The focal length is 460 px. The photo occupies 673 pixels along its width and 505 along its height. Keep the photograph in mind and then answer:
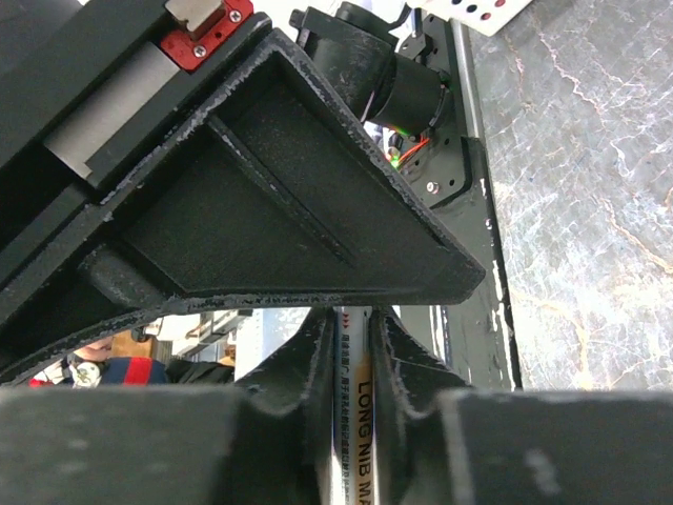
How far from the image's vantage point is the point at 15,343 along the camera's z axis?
0.317 ft

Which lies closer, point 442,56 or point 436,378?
point 436,378

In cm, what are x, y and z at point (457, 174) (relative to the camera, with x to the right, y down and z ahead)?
(10.0, -6.4, 36.9)

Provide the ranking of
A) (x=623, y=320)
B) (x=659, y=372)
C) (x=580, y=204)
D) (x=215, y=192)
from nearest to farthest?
(x=215, y=192) → (x=659, y=372) → (x=623, y=320) → (x=580, y=204)

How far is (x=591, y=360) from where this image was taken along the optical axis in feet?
0.844

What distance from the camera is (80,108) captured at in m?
0.087

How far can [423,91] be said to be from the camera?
1.249ft

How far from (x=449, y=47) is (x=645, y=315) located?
0.287 meters

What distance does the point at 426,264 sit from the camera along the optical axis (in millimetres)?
120

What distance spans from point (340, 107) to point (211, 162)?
0.103 feet

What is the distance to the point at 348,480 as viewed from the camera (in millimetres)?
115

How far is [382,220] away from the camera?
115 millimetres

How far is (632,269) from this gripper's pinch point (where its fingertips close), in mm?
186

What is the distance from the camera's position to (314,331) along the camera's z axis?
114 mm

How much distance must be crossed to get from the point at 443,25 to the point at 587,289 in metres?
0.285

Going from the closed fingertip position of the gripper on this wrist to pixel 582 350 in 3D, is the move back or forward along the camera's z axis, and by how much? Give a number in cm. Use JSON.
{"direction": "forward", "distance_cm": 11.4}

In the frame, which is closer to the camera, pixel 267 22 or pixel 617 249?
pixel 267 22

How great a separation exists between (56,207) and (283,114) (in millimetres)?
50

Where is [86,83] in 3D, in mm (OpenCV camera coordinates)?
(-45, -30, 84)

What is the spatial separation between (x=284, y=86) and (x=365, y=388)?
0.077 metres

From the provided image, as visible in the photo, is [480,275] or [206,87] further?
[480,275]

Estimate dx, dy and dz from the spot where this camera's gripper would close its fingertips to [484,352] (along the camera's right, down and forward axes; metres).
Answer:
(0.102, 0.056, 0.177)

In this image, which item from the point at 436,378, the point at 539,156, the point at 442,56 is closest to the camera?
the point at 436,378

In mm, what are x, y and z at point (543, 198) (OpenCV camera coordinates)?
(142, -37, 305)

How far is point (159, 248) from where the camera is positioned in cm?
10.4

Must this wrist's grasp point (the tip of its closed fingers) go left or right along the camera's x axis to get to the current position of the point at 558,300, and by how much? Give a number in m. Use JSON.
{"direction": "right", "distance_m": 0.136}

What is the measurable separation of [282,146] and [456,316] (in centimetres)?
28.6
